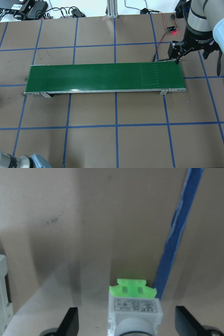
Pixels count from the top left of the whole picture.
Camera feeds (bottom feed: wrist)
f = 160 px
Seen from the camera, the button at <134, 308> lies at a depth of 0.11 metres.
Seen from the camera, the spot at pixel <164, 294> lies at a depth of 0.14 metres.
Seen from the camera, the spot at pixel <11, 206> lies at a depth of 0.10 metres.
